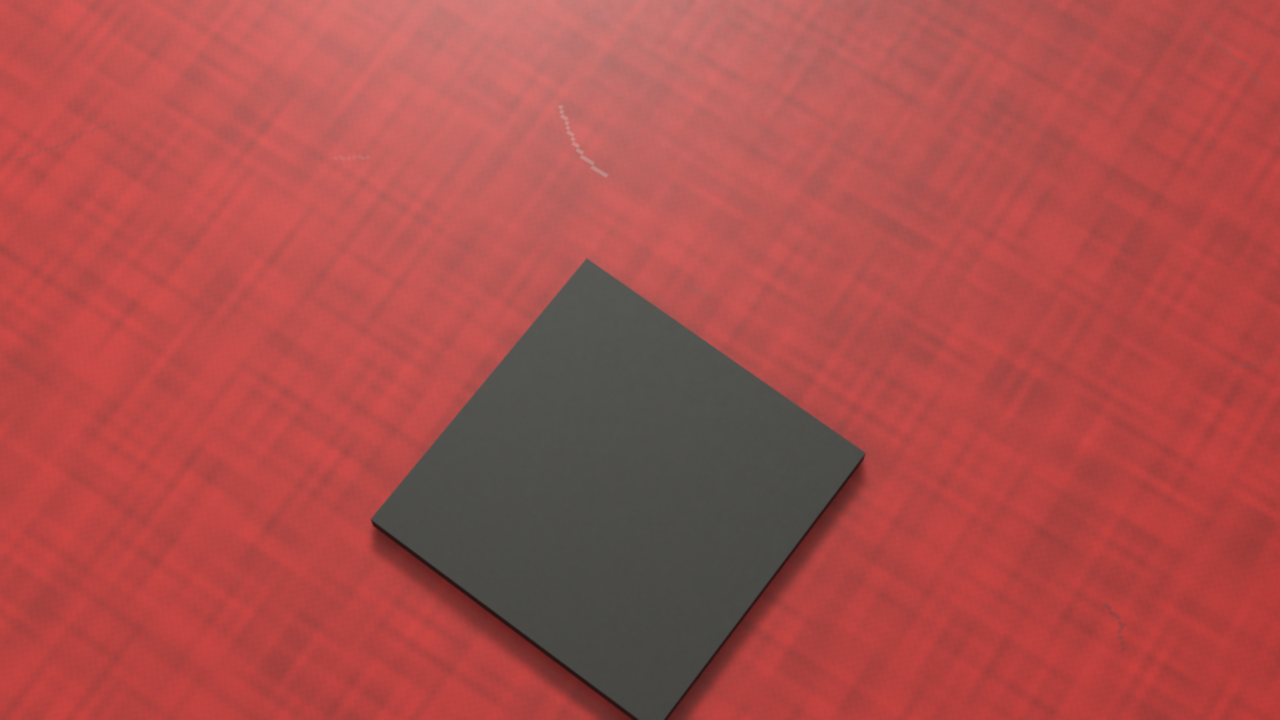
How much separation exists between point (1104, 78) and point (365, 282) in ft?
0.436

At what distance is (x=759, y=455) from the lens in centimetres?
37.0

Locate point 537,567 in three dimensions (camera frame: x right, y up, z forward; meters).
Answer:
(-0.016, -0.033, 0.364)

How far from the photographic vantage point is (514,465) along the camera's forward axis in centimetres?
37.0

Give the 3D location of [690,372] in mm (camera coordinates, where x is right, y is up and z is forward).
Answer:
(8, -2, 375)

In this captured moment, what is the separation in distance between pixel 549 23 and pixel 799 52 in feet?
0.145

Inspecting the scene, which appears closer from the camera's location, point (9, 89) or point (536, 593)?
point (536, 593)

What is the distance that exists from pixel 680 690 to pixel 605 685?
12 mm

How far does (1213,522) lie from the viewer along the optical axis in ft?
1.215

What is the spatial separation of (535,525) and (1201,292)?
11.9 cm

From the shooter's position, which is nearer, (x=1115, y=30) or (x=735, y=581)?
(x=735, y=581)

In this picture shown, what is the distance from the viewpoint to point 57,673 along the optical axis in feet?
1.186

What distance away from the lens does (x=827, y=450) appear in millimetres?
371

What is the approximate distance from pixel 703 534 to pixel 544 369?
0.125 feet

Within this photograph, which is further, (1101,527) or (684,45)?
(684,45)

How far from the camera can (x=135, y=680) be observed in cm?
36.1

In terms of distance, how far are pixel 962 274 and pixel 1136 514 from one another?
0.050 meters

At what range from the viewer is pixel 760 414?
1.223 ft

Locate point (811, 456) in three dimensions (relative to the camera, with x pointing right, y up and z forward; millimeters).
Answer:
(28, -16, 370)

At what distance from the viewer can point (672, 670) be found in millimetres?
358

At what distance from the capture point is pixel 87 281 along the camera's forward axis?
1.263 feet
